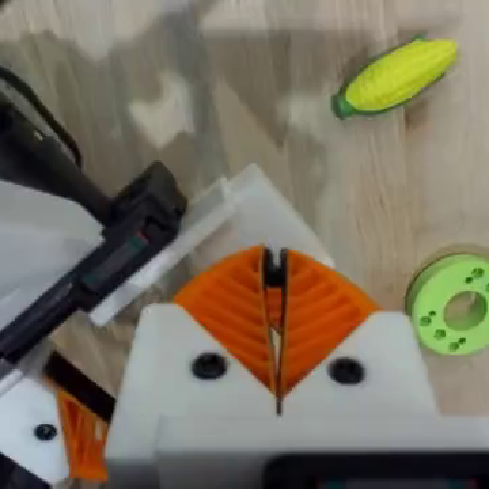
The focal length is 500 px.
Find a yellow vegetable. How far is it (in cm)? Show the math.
Location: (395, 75)
Edge pixels: (383, 54), (406, 102)
Span in the image = sqrt((406 - 383)**2 + (102 - 54)**2) = 53 px
Real span ~ 3.6 cm
Depth = focal length * real span / span in the image = 500 * 3.6 / 53 = 34.0 cm
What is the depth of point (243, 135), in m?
0.368
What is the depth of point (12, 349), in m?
0.199
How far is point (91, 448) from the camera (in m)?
0.243
